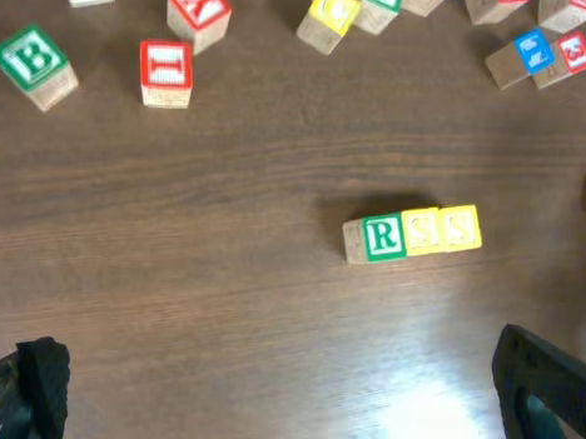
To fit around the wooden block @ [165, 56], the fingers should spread 0.03 m.
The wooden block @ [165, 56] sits 0.25 m from the camera.
